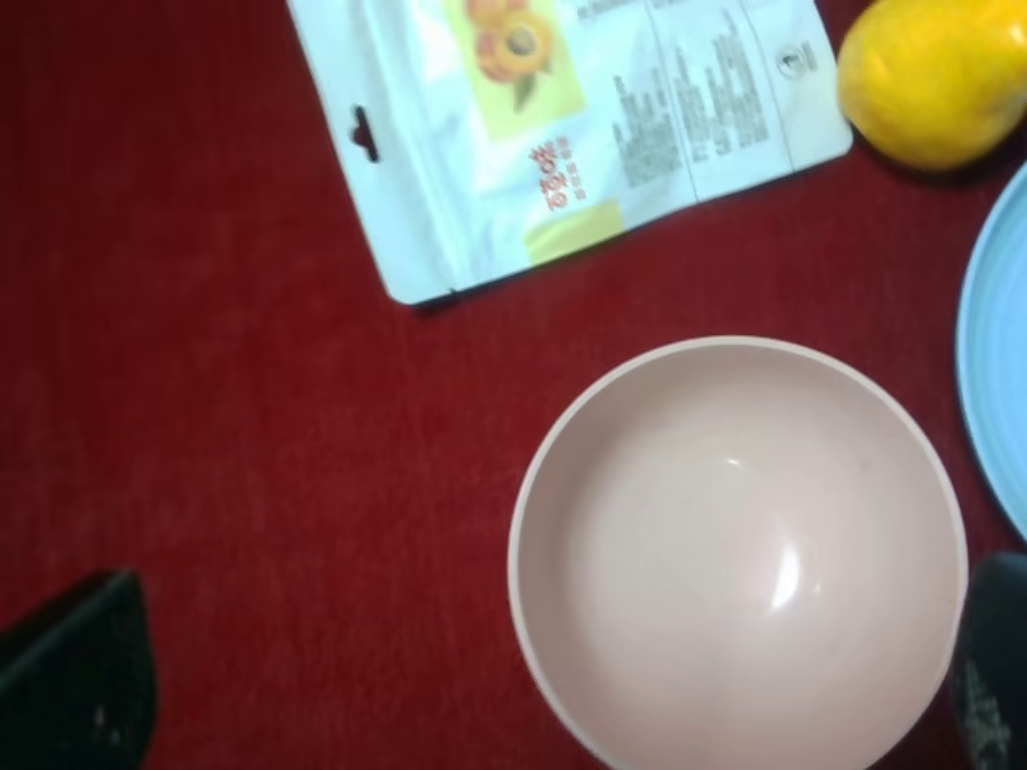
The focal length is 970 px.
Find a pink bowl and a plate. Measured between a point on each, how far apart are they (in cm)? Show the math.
Pink bowl: pixel (738, 554), depth ~ 37.7 cm
Plate: pixel (994, 352), depth ~ 39.1 cm
Difference in the image plane ~ 13.0 cm
Depth difference = 39.1 - 37.7 = 1.4 cm
Total distance = sqrt(difference in the image plane**2 + depth difference**2) = sqrt(13.0**2 + 1.4**2) = 13.1 cm
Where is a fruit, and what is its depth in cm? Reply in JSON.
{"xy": [941, 71], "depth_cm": 34.8}
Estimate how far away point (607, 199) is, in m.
0.387
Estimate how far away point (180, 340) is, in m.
0.382
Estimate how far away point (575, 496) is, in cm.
35.6
